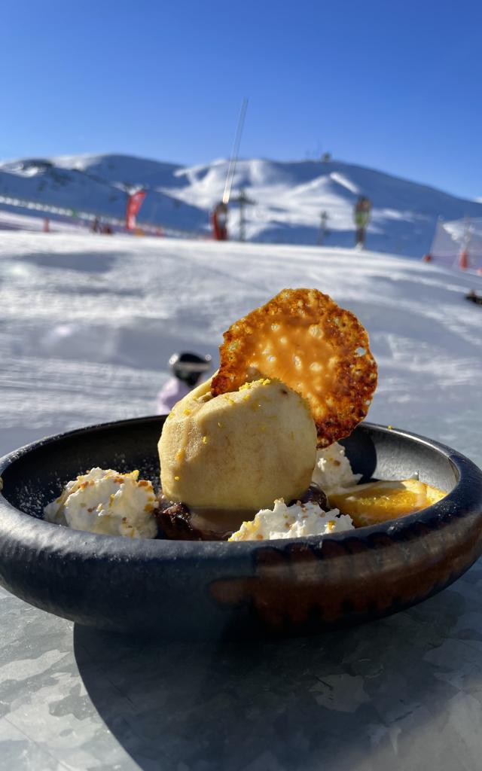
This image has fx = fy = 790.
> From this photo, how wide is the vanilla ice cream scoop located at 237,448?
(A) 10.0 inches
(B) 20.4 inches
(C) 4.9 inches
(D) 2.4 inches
(D) 2.4 inches
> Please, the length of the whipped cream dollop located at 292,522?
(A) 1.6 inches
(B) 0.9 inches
(A) 1.6 inches
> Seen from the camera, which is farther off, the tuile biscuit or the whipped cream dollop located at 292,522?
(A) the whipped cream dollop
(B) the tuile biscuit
(B) the tuile biscuit
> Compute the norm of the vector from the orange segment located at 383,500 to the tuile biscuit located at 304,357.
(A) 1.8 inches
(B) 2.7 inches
(B) 2.7 inches
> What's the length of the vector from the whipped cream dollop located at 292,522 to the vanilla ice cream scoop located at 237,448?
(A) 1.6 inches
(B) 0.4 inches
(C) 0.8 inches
(A) 1.6 inches
